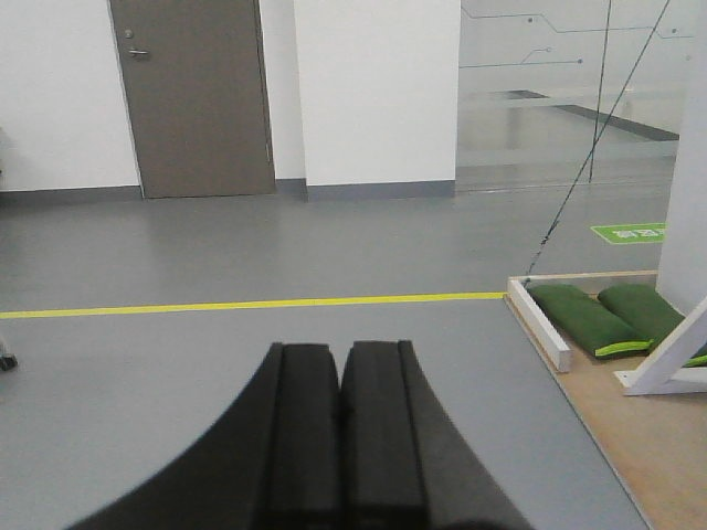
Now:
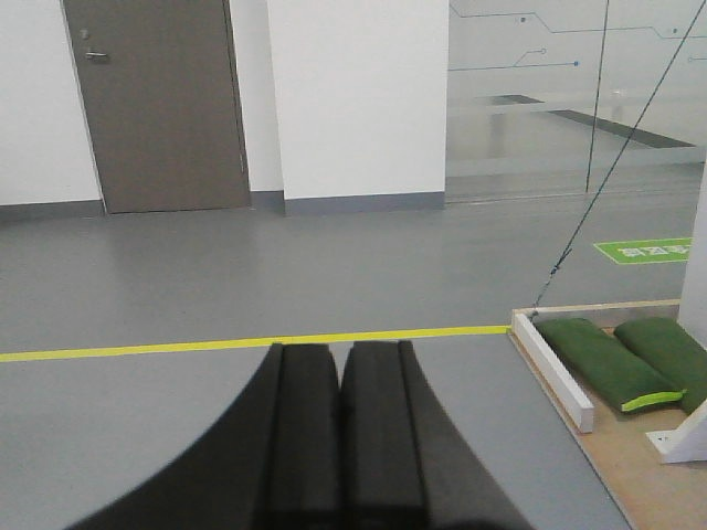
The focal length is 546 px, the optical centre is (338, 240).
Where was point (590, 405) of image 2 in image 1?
[567, 350]
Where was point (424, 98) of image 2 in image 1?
[437, 93]
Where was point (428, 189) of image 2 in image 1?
[439, 177]
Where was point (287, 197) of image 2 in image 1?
[309, 184]
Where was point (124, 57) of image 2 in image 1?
[163, 55]
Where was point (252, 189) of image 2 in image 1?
[277, 177]
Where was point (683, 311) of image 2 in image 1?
[659, 279]
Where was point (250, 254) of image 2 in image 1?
[275, 233]
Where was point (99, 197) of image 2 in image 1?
[138, 183]
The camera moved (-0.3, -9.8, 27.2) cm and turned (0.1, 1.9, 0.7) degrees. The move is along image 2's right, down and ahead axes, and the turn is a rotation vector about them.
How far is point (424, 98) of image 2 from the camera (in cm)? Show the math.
Match in image 1: (437, 93)
Lens distortion: small
Without the rotation = (437, 93) rotated by (-0.1, -1.9, -0.7) degrees = (417, 94)
Shift in x = 417 - 424 = -7 px, too small to triangulate
Estimated depth ≈ 306.5 cm
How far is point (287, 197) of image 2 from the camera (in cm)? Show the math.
Match in image 1: (309, 184)
Lens distortion: small
Without the rotation = (309, 184) rotated by (-0.1, -1.9, -0.7) degrees = (290, 185)
Shift in y = 185 - 197 = -12 px
Pixels from centre = 185 - 240 = -55 px
Depth = (focal length * move down - pixels from centre * move ahead) / shift = (546 * (-9.8) - (-55) * 27.2) / (-12) = (-5350.8 - (-1496)) / (-12) = -3854.8 / (-12) = 321.2 cm
